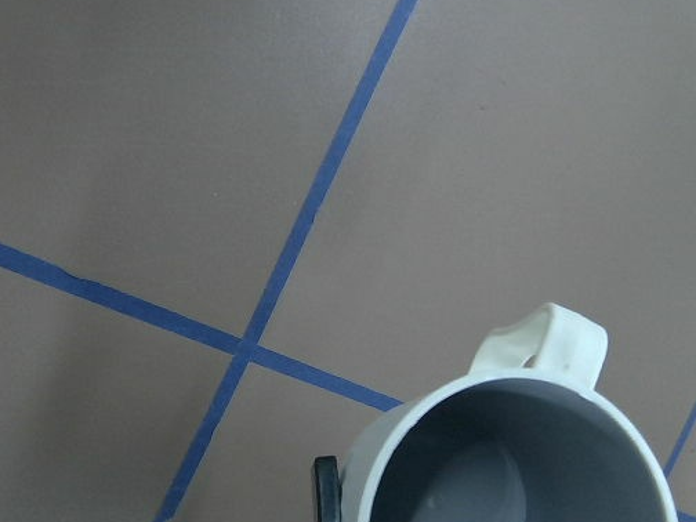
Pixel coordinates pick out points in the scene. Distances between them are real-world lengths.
The straight-line distance between point (x=35, y=452) and point (x=377, y=370) is 19 centimeters.
Of point (x=107, y=192) and point (x=355, y=253), the one in front from the camera's view is point (x=107, y=192).
The range from the camera to point (x=524, y=432) is 20 centimeters.
Point (x=65, y=180) lies at roughly 29 centimeters from the camera.
Along the camera's viewing axis, point (x=377, y=370) is 39 centimeters out.
Of point (x=35, y=452) and point (x=372, y=297), the one nearer the lens is point (x=35, y=452).
